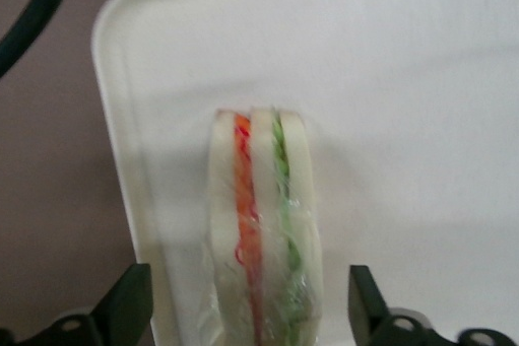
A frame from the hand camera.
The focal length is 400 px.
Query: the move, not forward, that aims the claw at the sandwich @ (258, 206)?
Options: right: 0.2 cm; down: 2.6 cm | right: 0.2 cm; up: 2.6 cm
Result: right: 0.2 cm; up: 2.6 cm
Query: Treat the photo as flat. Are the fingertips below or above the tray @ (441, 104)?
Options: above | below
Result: below
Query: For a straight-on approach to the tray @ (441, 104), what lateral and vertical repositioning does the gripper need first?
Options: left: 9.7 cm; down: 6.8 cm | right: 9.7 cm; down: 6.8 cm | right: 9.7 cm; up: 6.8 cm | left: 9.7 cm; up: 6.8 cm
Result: right: 9.7 cm; up: 6.8 cm
